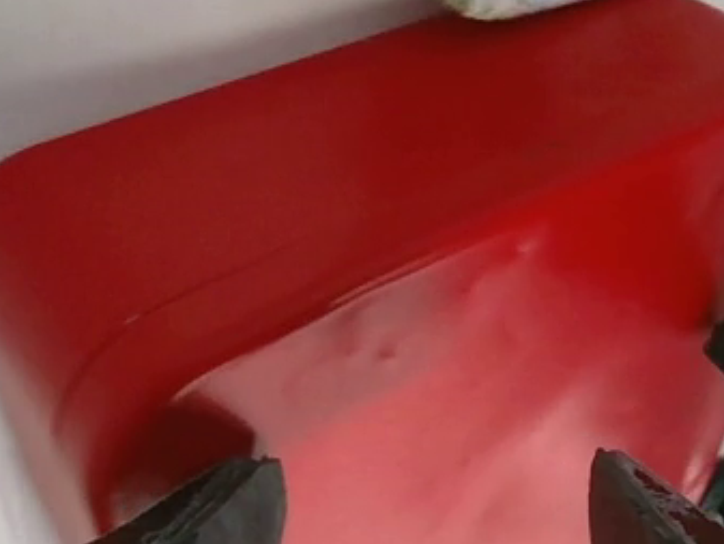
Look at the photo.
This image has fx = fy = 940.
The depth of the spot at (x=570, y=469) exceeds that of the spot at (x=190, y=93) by 4 centimetres.
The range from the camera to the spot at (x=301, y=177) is 16 centimetres.
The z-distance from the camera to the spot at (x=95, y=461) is 13 centimetres.
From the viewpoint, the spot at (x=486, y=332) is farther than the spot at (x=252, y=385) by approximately 3 centimetres.
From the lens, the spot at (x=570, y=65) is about 19 centimetres away.
